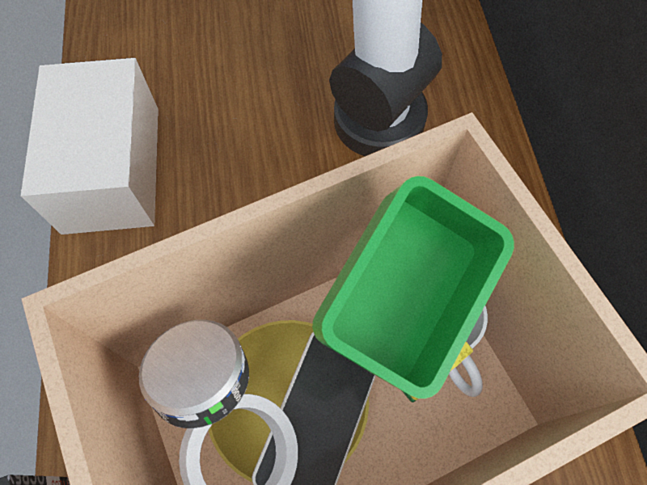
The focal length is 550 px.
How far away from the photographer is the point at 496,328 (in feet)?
1.85

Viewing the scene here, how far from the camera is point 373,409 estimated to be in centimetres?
57.2

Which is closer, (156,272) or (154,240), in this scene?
(156,272)

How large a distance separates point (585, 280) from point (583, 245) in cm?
42.0

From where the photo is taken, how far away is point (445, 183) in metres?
0.54

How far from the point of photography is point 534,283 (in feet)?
1.49

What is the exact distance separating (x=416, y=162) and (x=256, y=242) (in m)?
0.15

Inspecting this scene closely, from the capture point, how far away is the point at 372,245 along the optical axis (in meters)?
0.39

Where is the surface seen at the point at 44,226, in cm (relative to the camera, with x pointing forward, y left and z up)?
(166.7, 84.8, 4.8)

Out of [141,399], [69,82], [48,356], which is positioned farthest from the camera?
[69,82]

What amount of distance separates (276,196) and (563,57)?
0.55m

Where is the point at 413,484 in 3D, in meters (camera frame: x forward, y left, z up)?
(0.542, -0.089, -0.240)

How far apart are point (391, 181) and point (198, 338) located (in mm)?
210

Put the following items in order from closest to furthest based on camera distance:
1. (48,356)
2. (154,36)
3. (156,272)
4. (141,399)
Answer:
(48,356)
(156,272)
(141,399)
(154,36)

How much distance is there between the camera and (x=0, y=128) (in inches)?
71.48

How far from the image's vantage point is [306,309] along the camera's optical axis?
0.62 meters

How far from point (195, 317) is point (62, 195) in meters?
0.20

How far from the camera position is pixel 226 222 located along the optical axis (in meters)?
0.42

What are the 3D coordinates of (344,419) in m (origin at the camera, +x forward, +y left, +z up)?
(0.515, -0.020, -0.167)

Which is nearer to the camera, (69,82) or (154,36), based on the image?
(69,82)

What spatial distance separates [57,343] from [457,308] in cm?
29.4

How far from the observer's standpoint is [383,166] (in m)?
0.45
